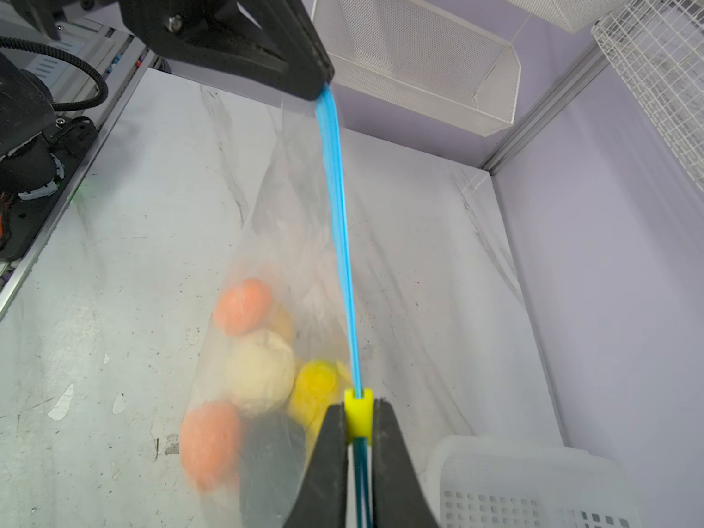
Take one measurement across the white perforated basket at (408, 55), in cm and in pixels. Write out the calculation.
Physical size ~ 15.9 cm
Opposite edges: (396, 104), (432, 6)
Apparent size = sqrt((432 - 396)**2 + (104 - 6)**2) = 104 px
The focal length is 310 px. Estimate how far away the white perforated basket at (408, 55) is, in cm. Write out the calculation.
Distance = focal length * physical size / apparent size = 310 * 15.9 / 104 = 47.4 cm
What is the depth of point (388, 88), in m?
0.439
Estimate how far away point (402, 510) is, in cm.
5.8
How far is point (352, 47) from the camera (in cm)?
51.1
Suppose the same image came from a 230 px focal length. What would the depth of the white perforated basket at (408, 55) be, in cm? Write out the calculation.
Distance = focal length * physical size / apparent size = 230 * 15.9 / 104 = 35.2 cm
